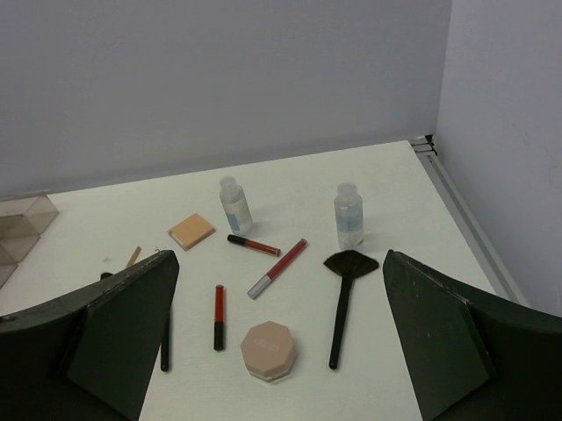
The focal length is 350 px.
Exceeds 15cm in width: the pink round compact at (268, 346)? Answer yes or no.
No
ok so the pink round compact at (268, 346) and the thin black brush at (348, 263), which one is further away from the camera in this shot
The thin black brush
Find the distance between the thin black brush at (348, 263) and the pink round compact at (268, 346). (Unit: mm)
176mm
